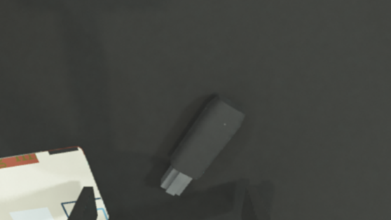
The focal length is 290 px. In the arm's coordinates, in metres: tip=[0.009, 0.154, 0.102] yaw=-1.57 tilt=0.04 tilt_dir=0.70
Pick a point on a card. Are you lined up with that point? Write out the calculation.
Card: pixel (23, 190)
Going straight down, the gripper lands at: (170, 191)
Offset right in the picture ≈ -0.085 m
Offset up in the picture ≈ -0.001 m
Picture right, in the arm's axes = (cos(yaw), sin(yaw)) = (cos(-1.57), sin(-1.57)) = (0.001, -1.000)
Picture up, in the arm's axes = (-sin(yaw), cos(yaw)) = (1.000, 0.001)
Move = offset right * picture right + offset up * picture up = -0.085 * (0.001, -1.000) + (-0.001) * (1.000, 0.001) = (-0.001, 0.085) m
Goal = tip + move = (0.009, 0.154) + (-0.001, 0.085) = (0.008, 0.239) m
Distance to move = sqrt((-0.001)^2 + 0.085^2) = 0.085 m
Lined up (within 0.02 m)? 0.085 >= 0.02, so no
